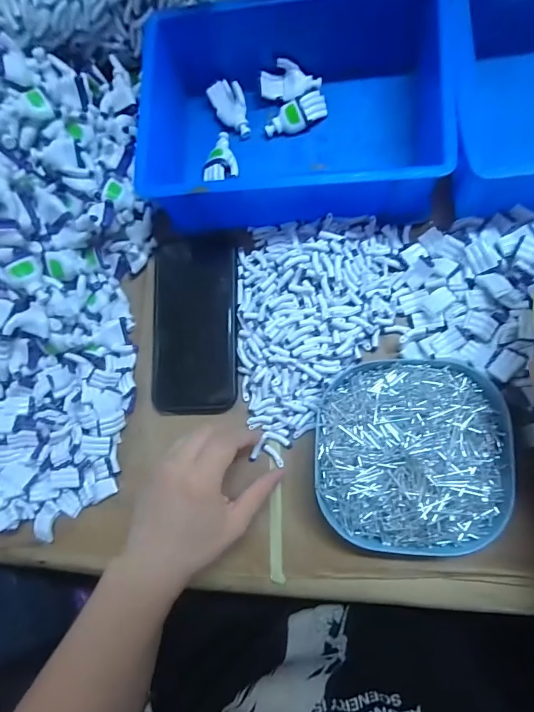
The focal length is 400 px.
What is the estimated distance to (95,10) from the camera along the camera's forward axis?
38.0 centimetres

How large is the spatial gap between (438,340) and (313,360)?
105mm

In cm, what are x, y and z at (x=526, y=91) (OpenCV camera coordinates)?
(24.2, -24.5, 38.4)

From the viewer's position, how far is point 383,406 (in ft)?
0.984

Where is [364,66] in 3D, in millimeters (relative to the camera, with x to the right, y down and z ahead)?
(90, -264, 382)

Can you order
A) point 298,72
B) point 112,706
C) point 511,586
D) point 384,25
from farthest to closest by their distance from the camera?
point 298,72 > point 384,25 > point 511,586 > point 112,706

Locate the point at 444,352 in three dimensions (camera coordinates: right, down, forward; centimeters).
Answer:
(14.6, -0.2, 32.3)

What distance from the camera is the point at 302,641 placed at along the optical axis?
326 millimetres

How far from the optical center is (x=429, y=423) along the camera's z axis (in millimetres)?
288

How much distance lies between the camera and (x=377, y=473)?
28.9cm

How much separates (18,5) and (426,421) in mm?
476

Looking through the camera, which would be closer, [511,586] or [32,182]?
[511,586]

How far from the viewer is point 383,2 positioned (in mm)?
350

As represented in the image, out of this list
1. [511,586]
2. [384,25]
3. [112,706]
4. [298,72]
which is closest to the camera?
[112,706]

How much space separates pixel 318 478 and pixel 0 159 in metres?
0.369

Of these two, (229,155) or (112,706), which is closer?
(112,706)

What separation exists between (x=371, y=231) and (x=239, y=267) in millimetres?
123

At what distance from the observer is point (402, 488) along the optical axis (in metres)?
0.281

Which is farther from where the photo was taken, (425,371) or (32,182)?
(32,182)

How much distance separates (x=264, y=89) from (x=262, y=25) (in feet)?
0.149

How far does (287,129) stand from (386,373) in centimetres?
25.4

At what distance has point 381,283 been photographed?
0.341 meters

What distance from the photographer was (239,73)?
1.319ft
